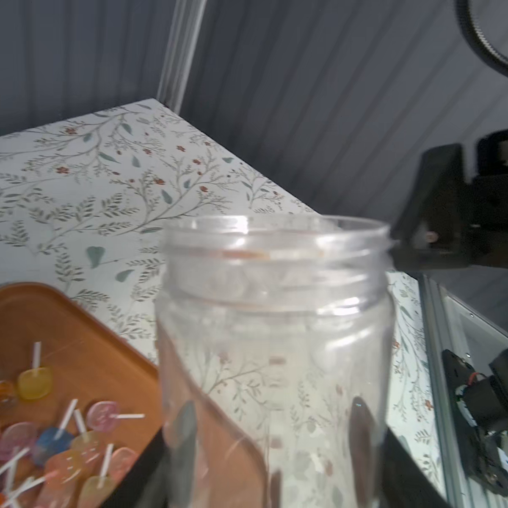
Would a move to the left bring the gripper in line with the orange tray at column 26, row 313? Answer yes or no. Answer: yes
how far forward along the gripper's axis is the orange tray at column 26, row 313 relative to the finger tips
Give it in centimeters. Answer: approximately 14.4 cm
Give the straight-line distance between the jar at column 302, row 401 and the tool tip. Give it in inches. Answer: approximately 2.2 in
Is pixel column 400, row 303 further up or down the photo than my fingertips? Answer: up
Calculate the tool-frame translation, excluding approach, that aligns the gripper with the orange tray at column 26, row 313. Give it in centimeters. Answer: left by 22.0 cm, down by 7.3 cm
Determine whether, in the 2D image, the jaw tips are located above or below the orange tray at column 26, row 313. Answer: below
